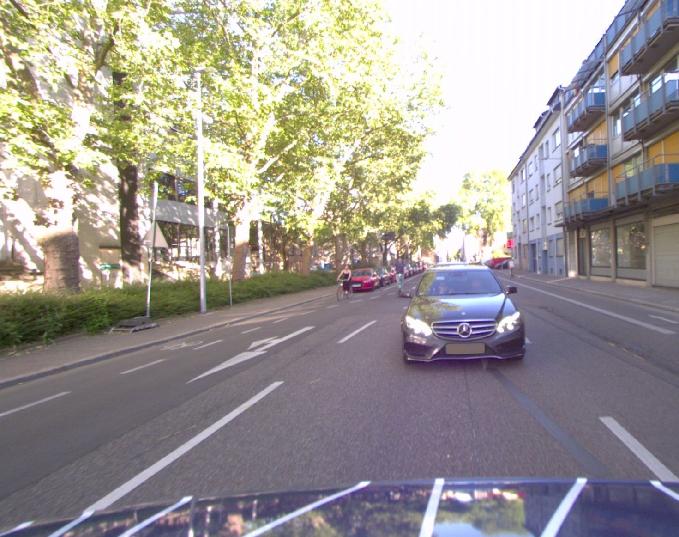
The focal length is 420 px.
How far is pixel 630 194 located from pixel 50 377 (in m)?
17.6

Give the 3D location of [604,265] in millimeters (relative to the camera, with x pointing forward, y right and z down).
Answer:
(22535, 16190, -171)

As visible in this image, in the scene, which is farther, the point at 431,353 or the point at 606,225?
the point at 606,225

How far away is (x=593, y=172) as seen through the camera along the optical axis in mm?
21425

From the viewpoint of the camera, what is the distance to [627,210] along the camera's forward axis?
1686 cm

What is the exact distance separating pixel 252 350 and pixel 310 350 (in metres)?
1.50

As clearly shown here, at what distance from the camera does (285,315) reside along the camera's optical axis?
54.5 feet

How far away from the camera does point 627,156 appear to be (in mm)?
16984

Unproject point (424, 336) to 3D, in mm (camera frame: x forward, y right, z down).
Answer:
(5916, 1270, 980)

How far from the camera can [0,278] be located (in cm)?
1912

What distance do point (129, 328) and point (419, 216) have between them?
40.5 m

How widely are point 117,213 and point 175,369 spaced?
61.3 ft

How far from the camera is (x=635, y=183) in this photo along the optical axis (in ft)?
44.7

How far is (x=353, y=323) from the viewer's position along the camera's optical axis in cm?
1249

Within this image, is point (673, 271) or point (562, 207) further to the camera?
point (562, 207)

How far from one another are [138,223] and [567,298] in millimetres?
22663

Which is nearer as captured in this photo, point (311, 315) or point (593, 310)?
point (593, 310)

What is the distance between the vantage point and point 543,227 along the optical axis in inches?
1376

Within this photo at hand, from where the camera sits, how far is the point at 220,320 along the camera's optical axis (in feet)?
50.5

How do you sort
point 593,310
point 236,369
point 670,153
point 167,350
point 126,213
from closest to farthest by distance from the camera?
point 236,369 < point 167,350 < point 593,310 < point 670,153 < point 126,213

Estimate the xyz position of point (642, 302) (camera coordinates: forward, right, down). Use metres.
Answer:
(12.21, 10.25, 1.14)

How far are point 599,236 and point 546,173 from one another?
12.5 metres

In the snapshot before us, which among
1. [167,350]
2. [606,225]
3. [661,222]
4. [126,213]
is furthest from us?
[126,213]
